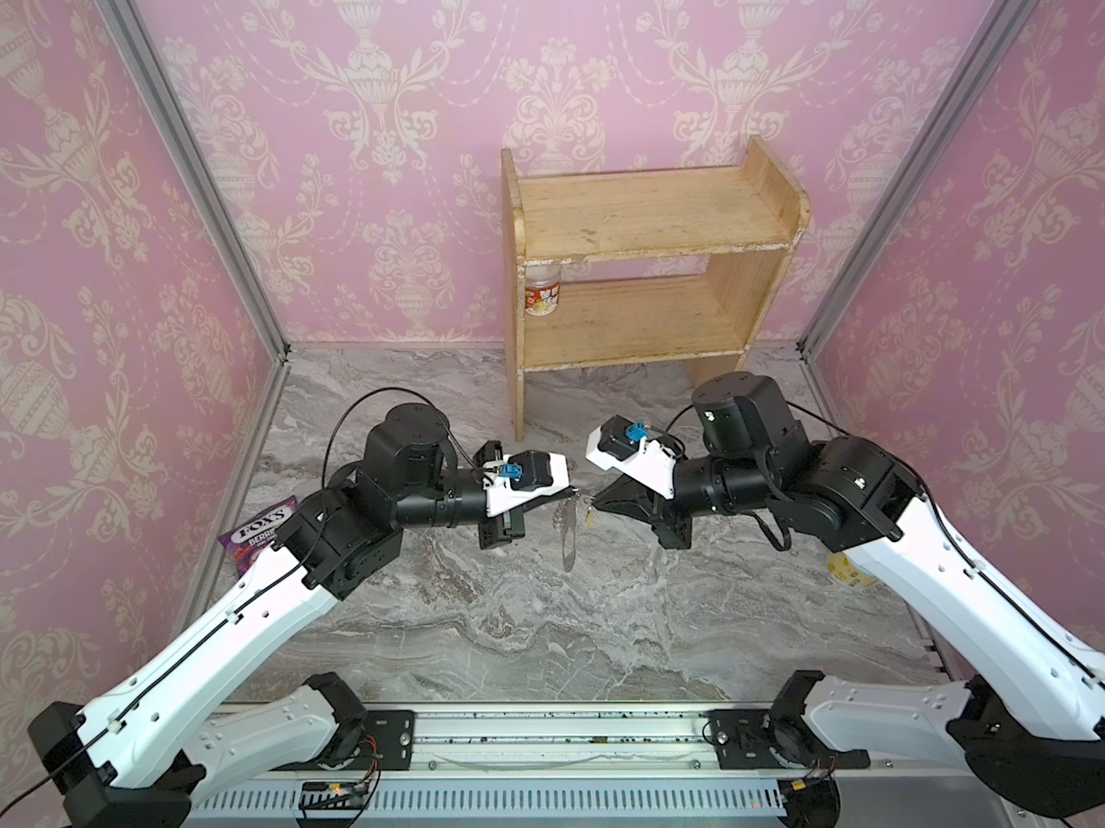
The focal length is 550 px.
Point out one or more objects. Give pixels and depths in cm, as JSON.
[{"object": "wooden two-tier shelf", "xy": [704, 326], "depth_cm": 97.1}]
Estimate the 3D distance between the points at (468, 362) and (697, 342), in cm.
49.1
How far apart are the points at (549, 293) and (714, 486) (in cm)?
52.6
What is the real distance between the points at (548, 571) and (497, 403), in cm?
37.0
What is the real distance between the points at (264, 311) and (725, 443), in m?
1.02
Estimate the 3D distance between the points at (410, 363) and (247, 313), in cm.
35.3
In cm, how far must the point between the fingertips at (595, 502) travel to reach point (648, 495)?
8.3
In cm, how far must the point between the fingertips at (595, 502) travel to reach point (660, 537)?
8.7
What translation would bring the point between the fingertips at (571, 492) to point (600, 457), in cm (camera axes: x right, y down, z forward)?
2.0, -4.7, -8.0
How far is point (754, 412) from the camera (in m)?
0.45
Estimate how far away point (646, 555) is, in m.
0.92
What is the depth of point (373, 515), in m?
0.50
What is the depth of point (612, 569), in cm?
90.4
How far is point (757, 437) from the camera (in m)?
0.47
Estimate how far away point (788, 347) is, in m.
1.27
